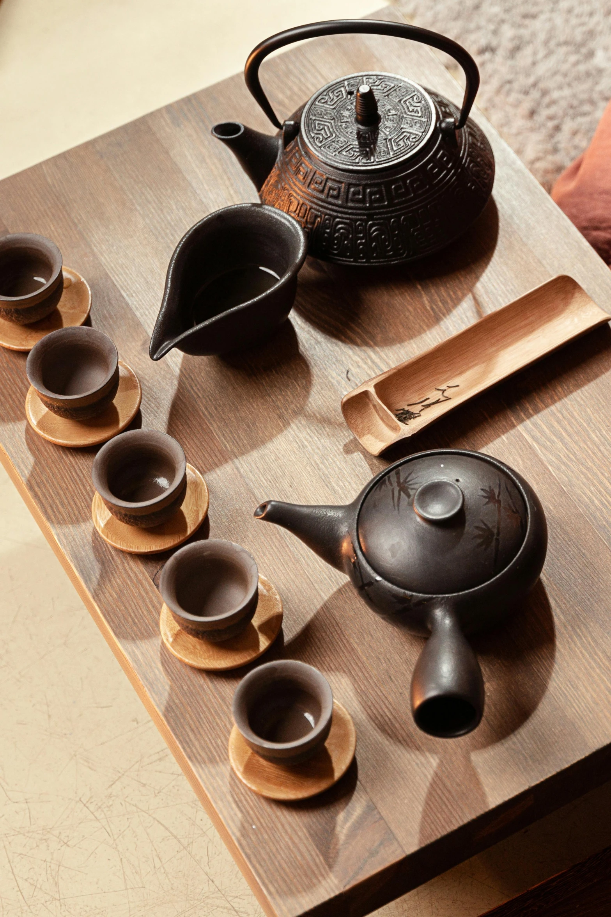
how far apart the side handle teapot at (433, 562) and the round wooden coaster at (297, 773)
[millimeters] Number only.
148

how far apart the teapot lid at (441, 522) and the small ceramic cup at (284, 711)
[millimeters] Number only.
151

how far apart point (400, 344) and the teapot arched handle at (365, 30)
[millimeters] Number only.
219

